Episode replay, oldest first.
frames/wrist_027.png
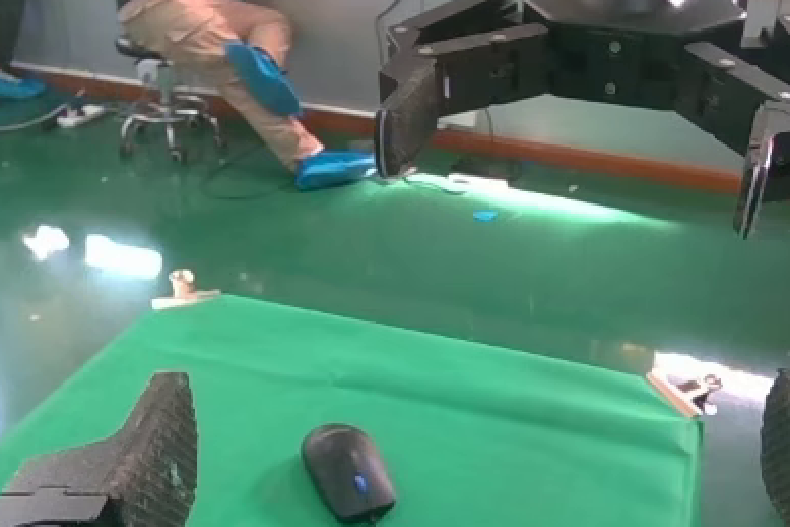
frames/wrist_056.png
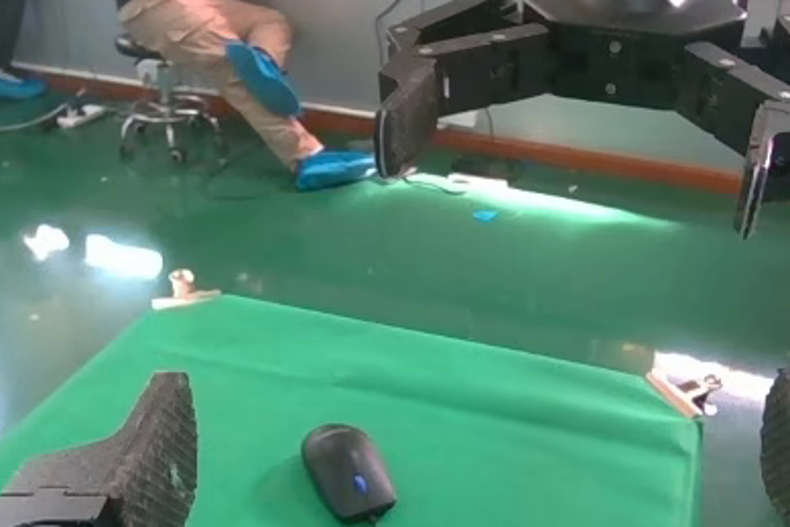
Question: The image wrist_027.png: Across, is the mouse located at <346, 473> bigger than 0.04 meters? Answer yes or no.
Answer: Yes

